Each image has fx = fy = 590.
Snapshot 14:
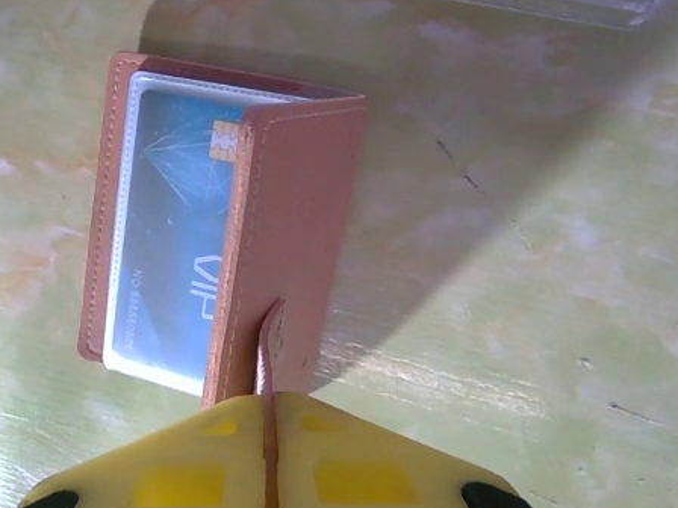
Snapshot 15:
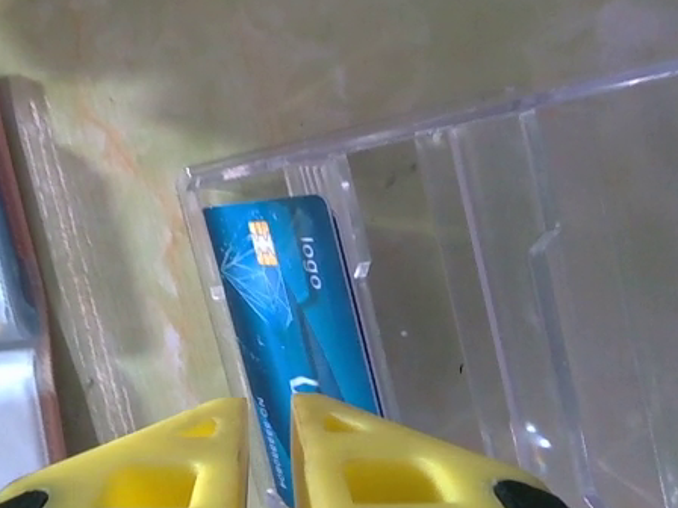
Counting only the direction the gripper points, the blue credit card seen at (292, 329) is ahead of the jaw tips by 44 millimeters.
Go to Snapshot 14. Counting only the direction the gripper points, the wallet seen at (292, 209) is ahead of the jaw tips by 40 millimeters.
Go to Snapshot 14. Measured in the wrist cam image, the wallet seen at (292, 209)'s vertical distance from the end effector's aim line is 18 millimeters up.
